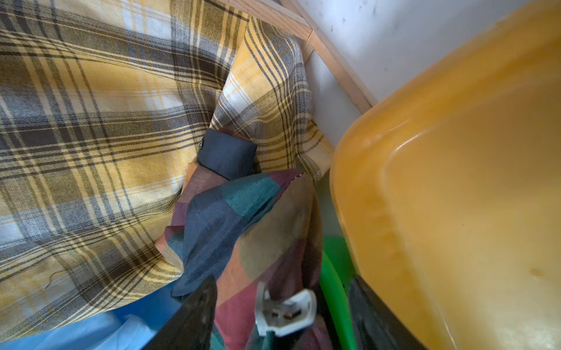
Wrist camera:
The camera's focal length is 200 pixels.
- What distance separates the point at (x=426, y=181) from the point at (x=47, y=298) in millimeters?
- Approximately 457 mm
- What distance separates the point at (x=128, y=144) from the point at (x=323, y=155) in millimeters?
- Approximately 249 mm
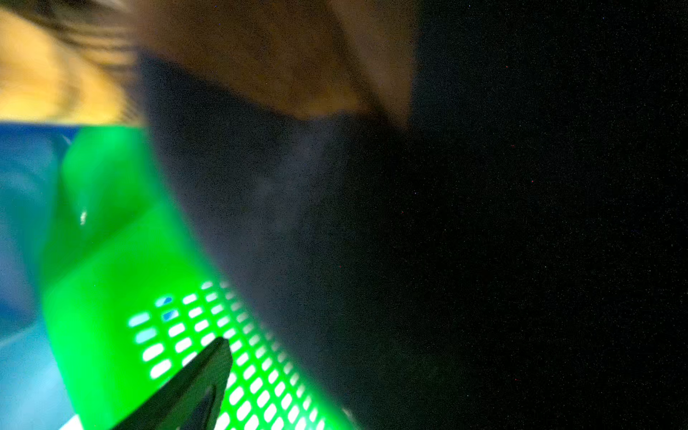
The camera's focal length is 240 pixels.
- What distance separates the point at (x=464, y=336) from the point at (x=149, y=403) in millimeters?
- Approximately 97 mm
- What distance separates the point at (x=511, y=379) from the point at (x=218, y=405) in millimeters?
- Approximately 98 mm
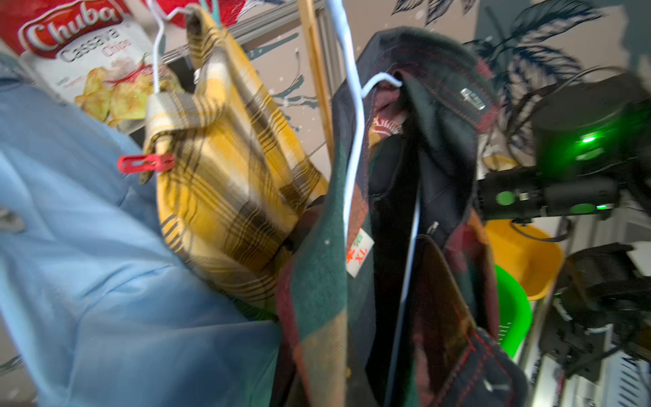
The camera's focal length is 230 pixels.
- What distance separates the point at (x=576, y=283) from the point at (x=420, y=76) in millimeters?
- Approximately 403 mm
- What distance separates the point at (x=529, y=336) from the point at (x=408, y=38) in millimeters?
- Approximately 503 mm
